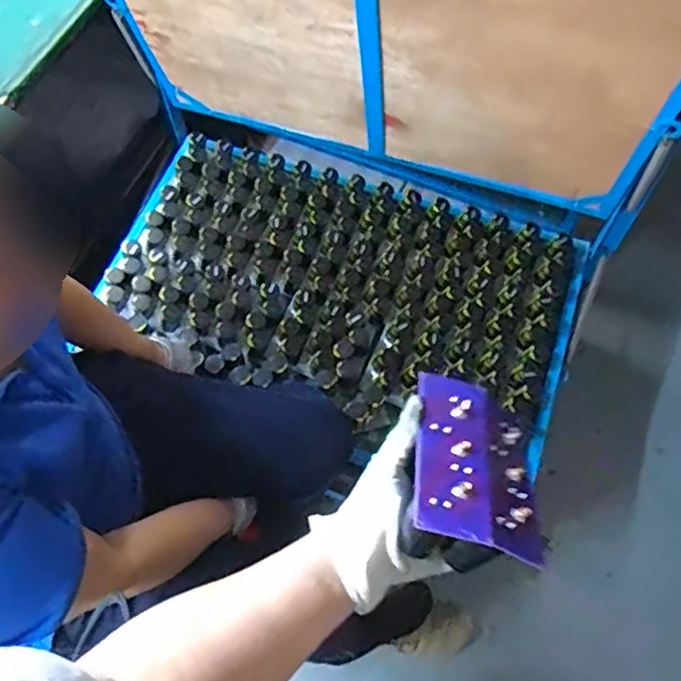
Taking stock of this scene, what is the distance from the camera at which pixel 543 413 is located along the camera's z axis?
3.529 feet

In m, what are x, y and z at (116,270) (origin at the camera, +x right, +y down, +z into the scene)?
(-0.413, -0.128, 1.204)

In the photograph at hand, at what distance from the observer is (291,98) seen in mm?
1144

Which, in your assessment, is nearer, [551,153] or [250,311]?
[551,153]

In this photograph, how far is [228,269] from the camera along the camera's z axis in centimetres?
120.6

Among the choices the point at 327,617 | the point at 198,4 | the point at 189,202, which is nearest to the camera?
the point at 327,617

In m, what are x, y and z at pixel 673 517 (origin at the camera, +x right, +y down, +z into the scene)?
(0.818, 0.436, 1.607)

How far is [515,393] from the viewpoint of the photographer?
3.558 ft

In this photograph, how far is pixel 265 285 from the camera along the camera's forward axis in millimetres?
1191

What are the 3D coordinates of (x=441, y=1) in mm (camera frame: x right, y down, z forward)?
(126, -424, 818)

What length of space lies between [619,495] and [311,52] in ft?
3.358

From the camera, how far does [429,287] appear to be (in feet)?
3.901

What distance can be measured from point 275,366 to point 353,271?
230mm

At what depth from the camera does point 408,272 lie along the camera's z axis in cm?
120.1

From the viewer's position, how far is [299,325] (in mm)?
1159

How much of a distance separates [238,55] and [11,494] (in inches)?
32.26

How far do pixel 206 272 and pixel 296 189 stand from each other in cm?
24.9

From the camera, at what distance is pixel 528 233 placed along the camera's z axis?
3.992ft

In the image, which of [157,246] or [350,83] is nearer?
[350,83]

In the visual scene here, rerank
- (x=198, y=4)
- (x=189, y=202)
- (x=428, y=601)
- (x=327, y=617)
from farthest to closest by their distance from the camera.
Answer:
(x=189, y=202) → (x=428, y=601) → (x=198, y=4) → (x=327, y=617)

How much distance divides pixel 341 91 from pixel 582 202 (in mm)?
450

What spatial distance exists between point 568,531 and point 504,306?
1.597 feet

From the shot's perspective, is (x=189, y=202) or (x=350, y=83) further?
(x=189, y=202)
